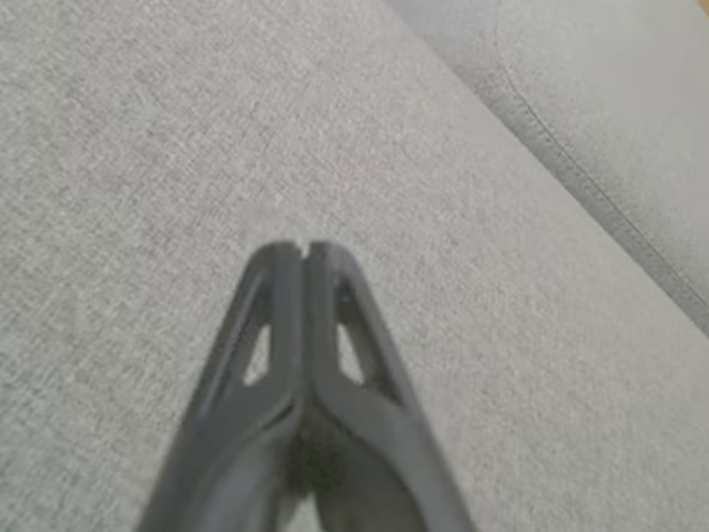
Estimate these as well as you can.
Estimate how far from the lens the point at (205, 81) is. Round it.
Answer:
9 inches
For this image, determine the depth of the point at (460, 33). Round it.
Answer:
26 inches
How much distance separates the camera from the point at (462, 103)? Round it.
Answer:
15 inches
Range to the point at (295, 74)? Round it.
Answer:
11 inches
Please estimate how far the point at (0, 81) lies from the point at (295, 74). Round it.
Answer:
4 inches
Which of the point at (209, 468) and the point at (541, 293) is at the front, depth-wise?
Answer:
the point at (209, 468)
